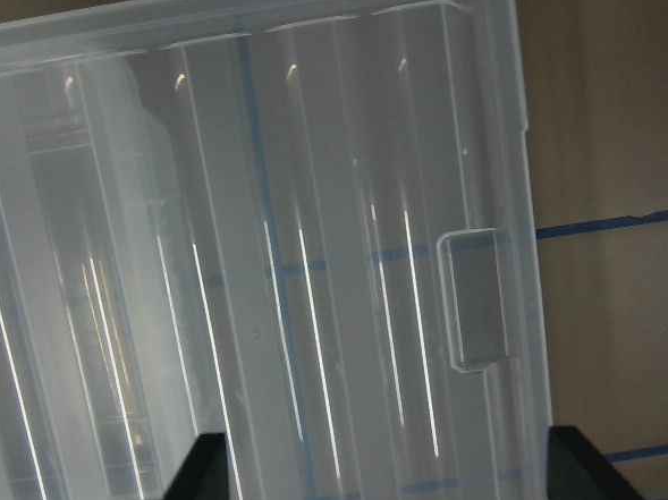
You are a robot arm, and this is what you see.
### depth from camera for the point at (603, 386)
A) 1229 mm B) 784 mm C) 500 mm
C)

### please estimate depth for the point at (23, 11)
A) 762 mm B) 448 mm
B)

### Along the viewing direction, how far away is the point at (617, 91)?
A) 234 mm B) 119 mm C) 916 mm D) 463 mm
D)

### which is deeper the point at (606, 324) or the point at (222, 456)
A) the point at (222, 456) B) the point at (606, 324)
B)

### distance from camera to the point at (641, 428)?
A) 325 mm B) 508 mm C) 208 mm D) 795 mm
B)

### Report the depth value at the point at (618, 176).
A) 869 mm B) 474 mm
B)

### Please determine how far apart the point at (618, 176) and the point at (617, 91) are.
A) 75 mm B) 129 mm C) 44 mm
A)

